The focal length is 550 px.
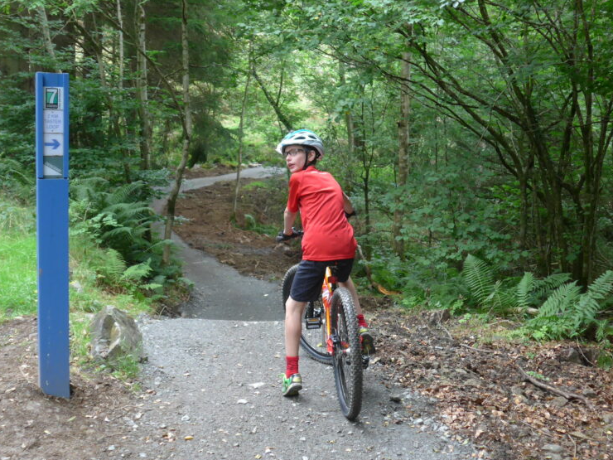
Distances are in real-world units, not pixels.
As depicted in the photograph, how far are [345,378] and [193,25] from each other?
1058cm

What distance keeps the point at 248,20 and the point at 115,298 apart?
513cm

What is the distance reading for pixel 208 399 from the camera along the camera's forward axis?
4.36m

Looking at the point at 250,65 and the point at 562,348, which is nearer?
the point at 562,348

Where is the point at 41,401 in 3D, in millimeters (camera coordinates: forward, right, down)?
(3740, -1786, 1155)

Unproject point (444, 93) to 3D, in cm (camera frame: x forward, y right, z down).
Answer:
(926, 232, -230)

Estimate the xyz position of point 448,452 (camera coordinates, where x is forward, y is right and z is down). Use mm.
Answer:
(3679, 929, 1450)

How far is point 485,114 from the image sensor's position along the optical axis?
837cm

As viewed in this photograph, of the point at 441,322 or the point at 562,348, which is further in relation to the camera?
the point at 441,322

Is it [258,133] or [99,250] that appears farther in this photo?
[258,133]

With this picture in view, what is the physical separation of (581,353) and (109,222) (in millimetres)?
6530

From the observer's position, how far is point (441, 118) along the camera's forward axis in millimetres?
10588

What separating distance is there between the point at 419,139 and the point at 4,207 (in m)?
8.25

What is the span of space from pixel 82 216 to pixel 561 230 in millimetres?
7120

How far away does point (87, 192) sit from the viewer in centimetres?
922

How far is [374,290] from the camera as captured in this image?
11300 millimetres

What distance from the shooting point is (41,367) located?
378 centimetres

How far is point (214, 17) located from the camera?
12781mm

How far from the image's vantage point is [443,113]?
9.14 meters

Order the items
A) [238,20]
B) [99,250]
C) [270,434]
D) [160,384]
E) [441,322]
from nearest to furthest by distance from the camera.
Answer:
[270,434]
[160,384]
[441,322]
[99,250]
[238,20]

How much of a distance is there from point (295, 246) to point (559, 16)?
32.3ft

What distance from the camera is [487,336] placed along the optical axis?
5.73 meters

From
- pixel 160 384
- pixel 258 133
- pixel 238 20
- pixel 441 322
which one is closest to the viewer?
pixel 160 384
